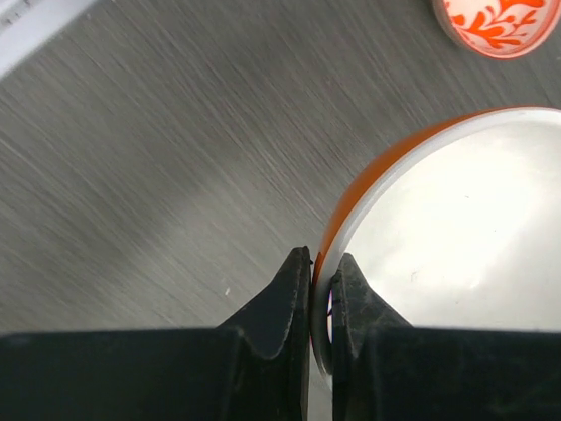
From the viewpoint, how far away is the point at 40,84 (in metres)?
0.32

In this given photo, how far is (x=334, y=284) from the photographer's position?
0.10 m

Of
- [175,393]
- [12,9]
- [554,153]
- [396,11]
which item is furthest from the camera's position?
[396,11]

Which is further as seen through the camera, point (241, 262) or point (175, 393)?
point (241, 262)

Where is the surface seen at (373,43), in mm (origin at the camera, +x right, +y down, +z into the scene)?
(78, -139, 356)

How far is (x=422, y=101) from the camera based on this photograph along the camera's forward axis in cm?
37.5

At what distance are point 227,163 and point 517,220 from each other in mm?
238

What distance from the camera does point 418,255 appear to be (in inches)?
6.66

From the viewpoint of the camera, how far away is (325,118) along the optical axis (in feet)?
1.19

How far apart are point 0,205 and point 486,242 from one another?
32.4 centimetres

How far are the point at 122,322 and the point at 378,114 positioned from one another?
0.27 metres

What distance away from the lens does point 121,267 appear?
35.4cm

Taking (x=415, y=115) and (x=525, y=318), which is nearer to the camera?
(x=525, y=318)

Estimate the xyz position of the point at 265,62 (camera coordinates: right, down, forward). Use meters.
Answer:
(-0.011, -0.116, 0.343)

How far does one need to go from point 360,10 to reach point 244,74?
10.9 cm

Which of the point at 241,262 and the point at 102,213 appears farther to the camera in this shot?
the point at 241,262

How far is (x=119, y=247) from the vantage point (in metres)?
0.35

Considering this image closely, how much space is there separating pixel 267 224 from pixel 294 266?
0.25 metres

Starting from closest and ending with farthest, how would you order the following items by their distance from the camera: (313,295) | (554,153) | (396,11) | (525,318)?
(313,295) → (554,153) → (525,318) → (396,11)

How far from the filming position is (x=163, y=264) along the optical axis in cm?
36.0

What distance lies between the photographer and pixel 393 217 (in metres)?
0.16

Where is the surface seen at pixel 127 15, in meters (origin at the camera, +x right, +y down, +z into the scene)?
(-0.108, -0.138, 0.318)

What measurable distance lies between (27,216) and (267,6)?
0.24m
